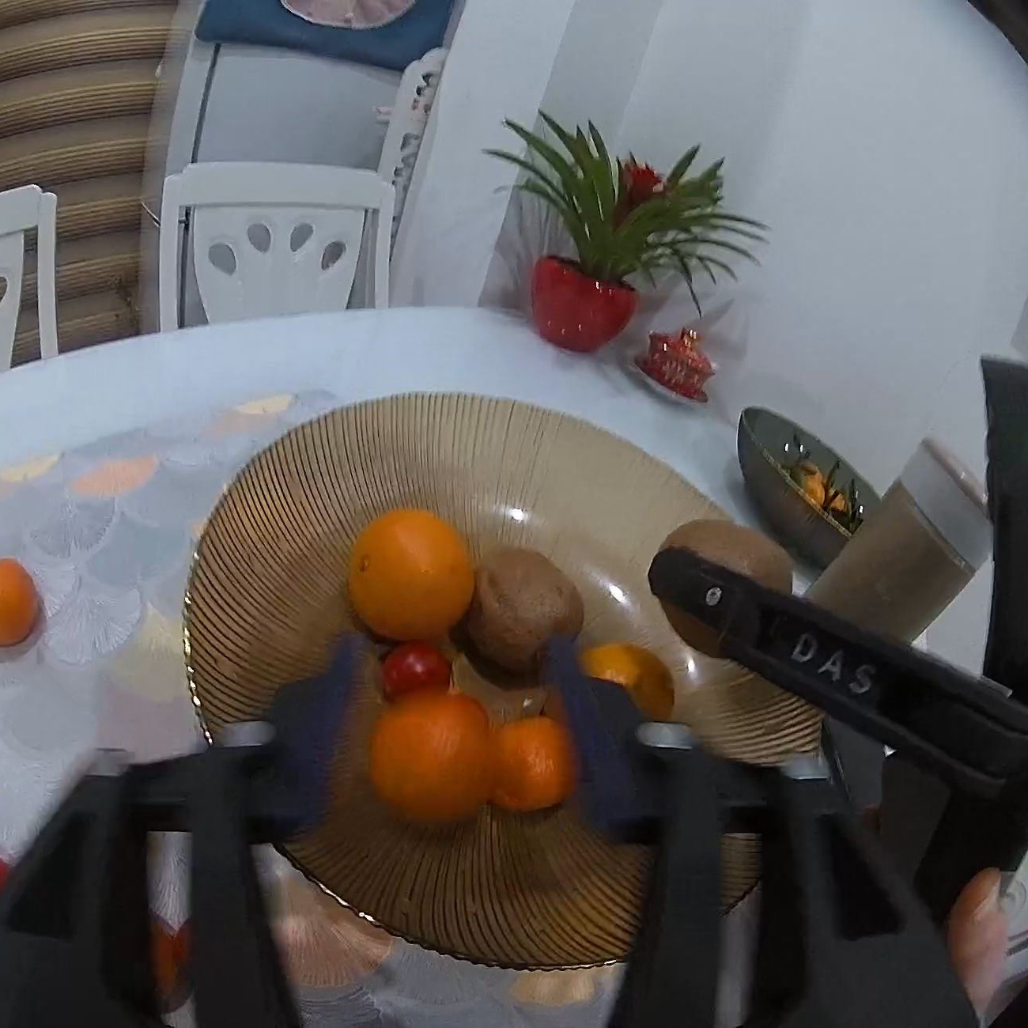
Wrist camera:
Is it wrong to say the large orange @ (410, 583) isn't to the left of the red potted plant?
Yes
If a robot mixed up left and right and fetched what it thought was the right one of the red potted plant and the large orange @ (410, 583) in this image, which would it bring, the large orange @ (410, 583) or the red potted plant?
The large orange
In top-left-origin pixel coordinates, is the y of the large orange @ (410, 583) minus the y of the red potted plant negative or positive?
Positive
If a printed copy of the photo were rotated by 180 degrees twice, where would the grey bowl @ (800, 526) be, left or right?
Right
